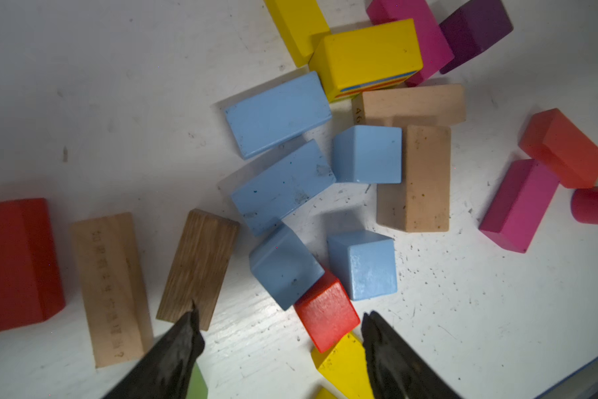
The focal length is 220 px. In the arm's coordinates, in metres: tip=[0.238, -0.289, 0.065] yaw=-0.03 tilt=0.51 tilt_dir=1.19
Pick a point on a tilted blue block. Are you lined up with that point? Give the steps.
Tilted blue block: pixel (284, 266)
Going straight down, the gripper lands at: (270, 297)
Offset right in the picture ≈ 0.008 m
Offset up in the picture ≈ 0.014 m
Picture right, in the arm's axes = (cos(yaw), sin(yaw)) = (cos(-0.03), sin(-0.03)) = (1.000, -0.030)
Picture up, in the arm's axes = (-sin(yaw), cos(yaw)) = (0.030, 1.000)
Move = offset right · picture right + offset up · picture up = 0.008 · (1.000, -0.030) + 0.014 · (0.030, 1.000) = (0.008, 0.014) m
Target = tip + move = (0.238, -0.289) + (0.008, 0.014) = (0.246, -0.275) m
Length of the move = √(0.008² + 0.014²) = 0.016 m
Lined up (within 0.02 m)? 0.016 < 0.02, so yes
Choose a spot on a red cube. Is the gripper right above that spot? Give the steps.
Red cube: pixel (327, 311)
Going straight down, the gripper lands at: (270, 297)
Offset right in the picture ≈ 0.032 m
Offset up in the picture ≈ -0.010 m
Picture right, in the arm's axes = (cos(yaw), sin(yaw)) = (cos(-0.03), sin(-0.03)) = (1.000, -0.030)
Picture up, in the arm's axes = (-sin(yaw), cos(yaw)) = (0.030, 1.000)
Move = offset right · picture right + offset up · picture up = 0.032 · (1.000, -0.030) + (-0.010) · (0.030, 1.000) = (0.032, -0.011) m
Target = tip + move = (0.238, -0.289) + (0.032, -0.011) = (0.270, -0.300) m
Length of the move = √(0.032² + (-0.011)²) = 0.034 m
Lined up (within 0.02 m)? 0.034 ≥ 0.02, so no
